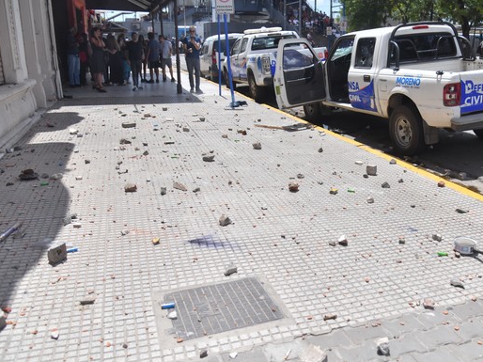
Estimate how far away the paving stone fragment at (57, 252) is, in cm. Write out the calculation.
Endpoints: (56, 243), (56, 265)
Physical size ≈ 17.1 cm
Size in the image = 265 - 243 = 22 px
Focal length ≈ 500 px
Depth = focal length * physical size / size in the image = 500 * 17.1 / 22 = 388.6 cm
